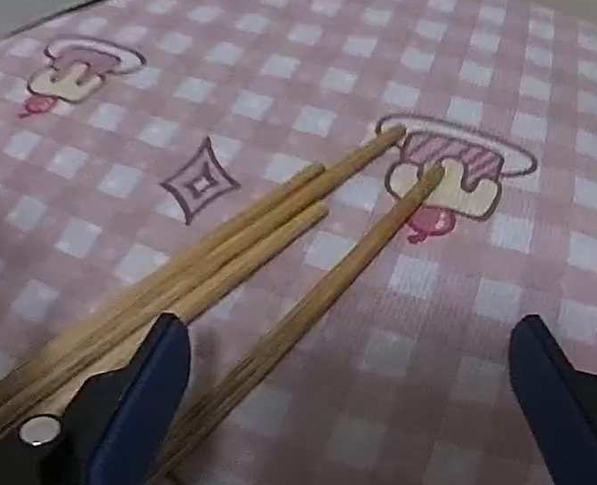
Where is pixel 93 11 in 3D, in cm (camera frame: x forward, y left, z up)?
(23.2, 9.9, 10.6)

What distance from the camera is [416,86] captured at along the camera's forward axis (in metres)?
0.193

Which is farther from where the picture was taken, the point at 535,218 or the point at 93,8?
the point at 93,8

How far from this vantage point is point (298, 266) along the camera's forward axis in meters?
0.150

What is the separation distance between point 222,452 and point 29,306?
0.228 ft

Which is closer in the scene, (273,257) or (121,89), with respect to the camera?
(273,257)

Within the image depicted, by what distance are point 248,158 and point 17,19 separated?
142.9 centimetres

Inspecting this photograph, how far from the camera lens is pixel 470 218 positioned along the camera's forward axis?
0.157 m

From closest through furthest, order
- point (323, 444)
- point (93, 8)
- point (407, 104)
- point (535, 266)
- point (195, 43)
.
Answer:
1. point (323, 444)
2. point (535, 266)
3. point (407, 104)
4. point (195, 43)
5. point (93, 8)

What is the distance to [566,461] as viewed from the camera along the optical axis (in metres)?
0.081

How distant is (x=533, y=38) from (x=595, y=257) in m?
0.114

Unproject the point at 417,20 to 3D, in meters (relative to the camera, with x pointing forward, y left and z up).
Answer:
(0.219, -0.051, 0.095)

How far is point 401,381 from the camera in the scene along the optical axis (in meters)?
0.130

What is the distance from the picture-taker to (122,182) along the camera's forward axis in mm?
170

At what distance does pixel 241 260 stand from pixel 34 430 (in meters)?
0.079

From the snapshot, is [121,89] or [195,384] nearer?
[195,384]

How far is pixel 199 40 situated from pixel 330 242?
0.113 metres

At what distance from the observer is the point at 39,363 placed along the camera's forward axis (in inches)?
5.13

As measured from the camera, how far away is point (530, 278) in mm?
145

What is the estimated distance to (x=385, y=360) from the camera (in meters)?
0.134

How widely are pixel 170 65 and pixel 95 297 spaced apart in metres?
0.102

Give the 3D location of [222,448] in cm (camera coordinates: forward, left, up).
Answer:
(12.2, 1.8, -4.8)

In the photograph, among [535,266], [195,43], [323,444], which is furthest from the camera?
[195,43]
